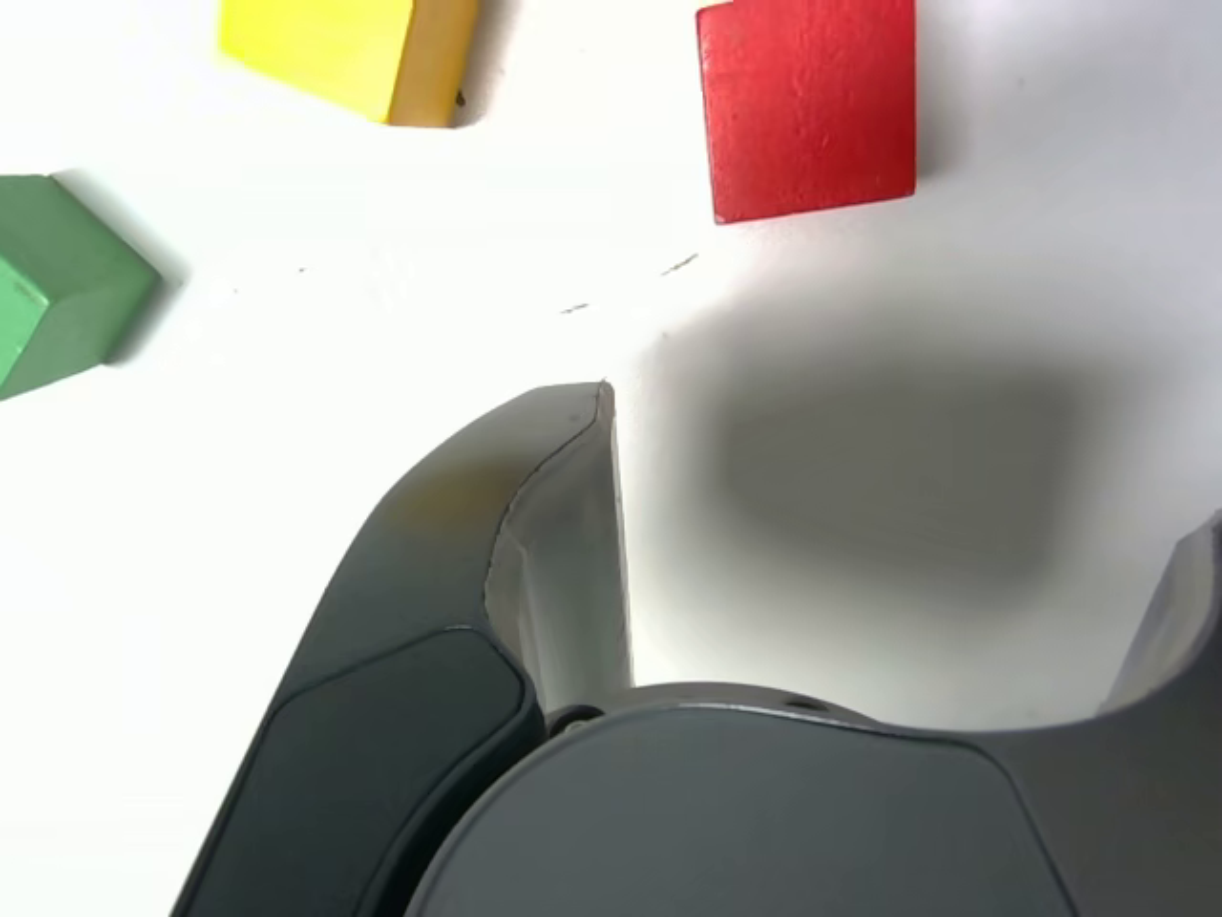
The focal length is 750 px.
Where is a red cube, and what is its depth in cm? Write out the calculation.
Pixel: (806, 106)
Opposite edges: (705, 112), (915, 112)
Apparent size = 915 - 705 = 210 px
Actual size ≈ 4.0 cm
Distance from the camera = focal length * actual size / apparent size = 750 * 4.0 / 210 = 14.3 cm
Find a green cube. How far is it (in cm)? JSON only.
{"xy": [63, 276], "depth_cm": 18.9}
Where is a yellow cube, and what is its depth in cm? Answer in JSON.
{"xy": [346, 56], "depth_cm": 15.0}
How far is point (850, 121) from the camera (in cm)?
14.2
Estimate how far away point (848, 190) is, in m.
0.147
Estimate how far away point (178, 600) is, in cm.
26.6
